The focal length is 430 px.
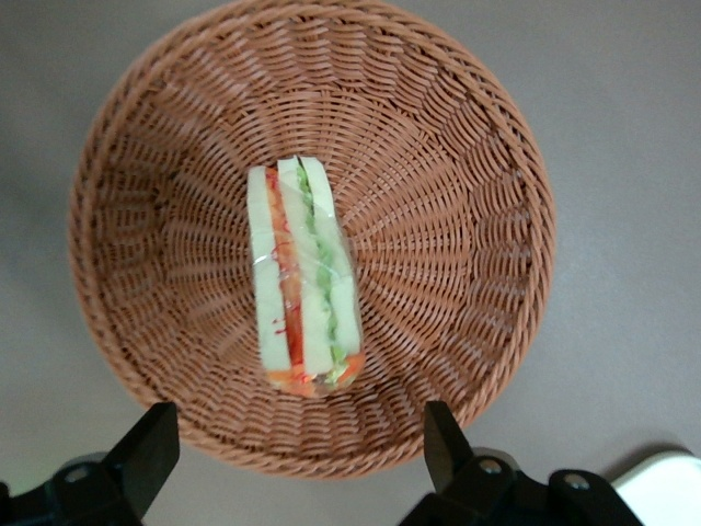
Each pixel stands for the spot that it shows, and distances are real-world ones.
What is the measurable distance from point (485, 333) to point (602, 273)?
0.335ft

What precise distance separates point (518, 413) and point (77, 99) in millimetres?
394

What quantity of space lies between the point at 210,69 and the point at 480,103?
16.0 centimetres

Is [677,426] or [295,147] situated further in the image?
[677,426]

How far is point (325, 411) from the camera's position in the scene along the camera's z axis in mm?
304

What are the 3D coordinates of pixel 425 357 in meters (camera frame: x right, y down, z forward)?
(0.051, 0.064, 0.303)

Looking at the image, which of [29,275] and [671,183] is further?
[29,275]

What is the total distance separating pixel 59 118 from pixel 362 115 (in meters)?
0.215

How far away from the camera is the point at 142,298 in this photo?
288 millimetres

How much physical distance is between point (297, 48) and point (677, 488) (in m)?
0.412

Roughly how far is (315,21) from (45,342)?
30.8 centimetres

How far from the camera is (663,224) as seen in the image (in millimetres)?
291

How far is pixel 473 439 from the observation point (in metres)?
0.326

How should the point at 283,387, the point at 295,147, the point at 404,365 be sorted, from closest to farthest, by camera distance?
1. the point at 283,387
2. the point at 295,147
3. the point at 404,365

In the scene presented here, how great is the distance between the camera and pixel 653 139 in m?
0.282

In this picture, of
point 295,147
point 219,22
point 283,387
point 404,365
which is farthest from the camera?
point 404,365

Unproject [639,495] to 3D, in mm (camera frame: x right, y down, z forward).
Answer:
(218, 174, 323)

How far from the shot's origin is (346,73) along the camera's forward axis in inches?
10.43

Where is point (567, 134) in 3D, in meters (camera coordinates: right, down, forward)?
(0.144, -0.090, 0.284)

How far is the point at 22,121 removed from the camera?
11.85 inches

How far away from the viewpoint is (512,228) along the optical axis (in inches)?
10.23

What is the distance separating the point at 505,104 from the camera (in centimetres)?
23.5

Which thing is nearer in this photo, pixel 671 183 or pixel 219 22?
pixel 219 22
